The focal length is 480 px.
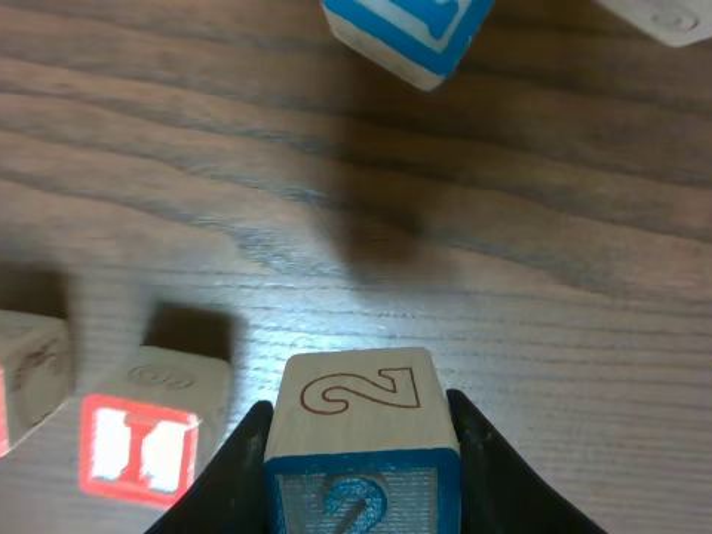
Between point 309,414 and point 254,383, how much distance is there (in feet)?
0.253

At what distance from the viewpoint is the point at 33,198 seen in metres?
0.139

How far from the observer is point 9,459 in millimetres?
162

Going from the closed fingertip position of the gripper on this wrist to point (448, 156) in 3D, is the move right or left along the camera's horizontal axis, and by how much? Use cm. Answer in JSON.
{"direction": "right", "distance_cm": 2.7}

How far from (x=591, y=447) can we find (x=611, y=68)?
4.37 inches

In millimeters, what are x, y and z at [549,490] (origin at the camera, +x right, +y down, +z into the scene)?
(24, 28, 61)

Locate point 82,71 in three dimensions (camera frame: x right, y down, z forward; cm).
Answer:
(-7.5, -5.4, 13.0)

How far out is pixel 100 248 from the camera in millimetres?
142

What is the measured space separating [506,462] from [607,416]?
0.100 m

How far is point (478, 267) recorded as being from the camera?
0.454 ft

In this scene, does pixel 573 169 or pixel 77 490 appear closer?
pixel 573 169

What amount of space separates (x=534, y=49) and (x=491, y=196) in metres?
0.039

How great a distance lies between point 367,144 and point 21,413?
12.1 centimetres

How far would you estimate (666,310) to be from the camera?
5.48 inches

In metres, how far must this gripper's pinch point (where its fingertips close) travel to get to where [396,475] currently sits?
0.026

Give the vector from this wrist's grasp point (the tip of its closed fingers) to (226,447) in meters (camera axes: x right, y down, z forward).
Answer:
(-0.019, -0.006, -0.018)

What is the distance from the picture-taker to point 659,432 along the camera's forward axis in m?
0.148

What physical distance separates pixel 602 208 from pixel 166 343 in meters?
0.134

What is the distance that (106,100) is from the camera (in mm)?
132

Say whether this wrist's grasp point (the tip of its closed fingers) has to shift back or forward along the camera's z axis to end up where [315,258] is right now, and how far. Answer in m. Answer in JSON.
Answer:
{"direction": "forward", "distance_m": 0.045}

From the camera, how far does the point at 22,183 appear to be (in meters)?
0.138

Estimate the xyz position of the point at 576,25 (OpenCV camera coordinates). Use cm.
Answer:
(5.6, -6.1, 12.2)

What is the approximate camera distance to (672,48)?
12.3cm

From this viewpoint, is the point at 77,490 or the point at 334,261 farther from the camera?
the point at 77,490
